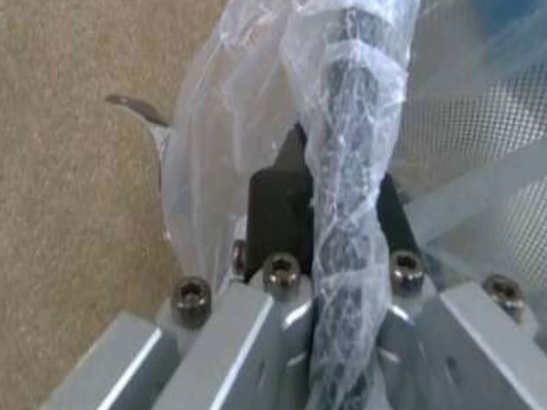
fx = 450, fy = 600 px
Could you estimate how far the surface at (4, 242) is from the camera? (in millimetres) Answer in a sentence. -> The estimated depth of the surface at (4, 242) from the camera is 372 millimetres.
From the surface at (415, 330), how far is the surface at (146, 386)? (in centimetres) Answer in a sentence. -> The distance separating the surface at (415, 330) and the surface at (146, 386) is roughly 5.5 centimetres.
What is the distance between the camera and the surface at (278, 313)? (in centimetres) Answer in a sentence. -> The depth of the surface at (278, 313) is 9.4 centimetres.
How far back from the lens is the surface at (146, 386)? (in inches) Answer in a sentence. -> The surface at (146, 386) is at a depth of 3.2 inches.
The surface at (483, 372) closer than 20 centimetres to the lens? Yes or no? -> Yes
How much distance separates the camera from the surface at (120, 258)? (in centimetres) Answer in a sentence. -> The estimated depth of the surface at (120, 258) from the camera is 39.4 centimetres.
